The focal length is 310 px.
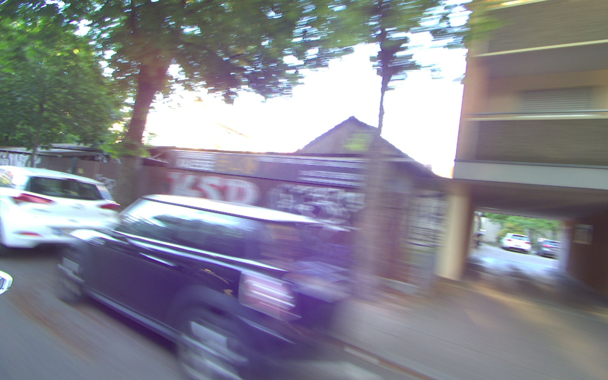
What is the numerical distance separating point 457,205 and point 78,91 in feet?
53.0

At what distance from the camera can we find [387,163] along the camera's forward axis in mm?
5578

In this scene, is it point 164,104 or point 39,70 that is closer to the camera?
point 164,104

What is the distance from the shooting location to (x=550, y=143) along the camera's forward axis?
7047 millimetres

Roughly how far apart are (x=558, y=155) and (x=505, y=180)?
1.19 meters

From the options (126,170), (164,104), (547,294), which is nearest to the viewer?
(547,294)

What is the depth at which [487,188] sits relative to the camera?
8.91 metres

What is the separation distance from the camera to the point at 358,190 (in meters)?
6.65

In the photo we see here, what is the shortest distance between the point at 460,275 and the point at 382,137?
599 centimetres

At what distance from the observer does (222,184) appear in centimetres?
879

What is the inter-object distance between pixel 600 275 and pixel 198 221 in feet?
40.3

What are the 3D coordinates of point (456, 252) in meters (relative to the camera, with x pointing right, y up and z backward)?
(3.98, -1.37, -8.25)

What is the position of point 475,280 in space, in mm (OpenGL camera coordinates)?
(4715, -2183, -8669)

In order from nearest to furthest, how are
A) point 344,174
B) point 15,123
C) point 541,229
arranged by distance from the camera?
point 344,174
point 15,123
point 541,229

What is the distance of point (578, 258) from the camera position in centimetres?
1239

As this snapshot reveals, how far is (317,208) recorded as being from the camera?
7.25 m

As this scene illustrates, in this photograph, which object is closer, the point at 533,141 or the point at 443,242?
the point at 533,141

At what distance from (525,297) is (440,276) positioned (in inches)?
72.5

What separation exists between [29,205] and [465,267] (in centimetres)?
1234

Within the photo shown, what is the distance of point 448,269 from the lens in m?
8.30

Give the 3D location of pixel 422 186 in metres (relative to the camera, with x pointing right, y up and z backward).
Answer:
(3.37, 0.32, -8.96)

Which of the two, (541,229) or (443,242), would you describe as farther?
(541,229)

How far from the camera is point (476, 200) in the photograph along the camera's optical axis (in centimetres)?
1262
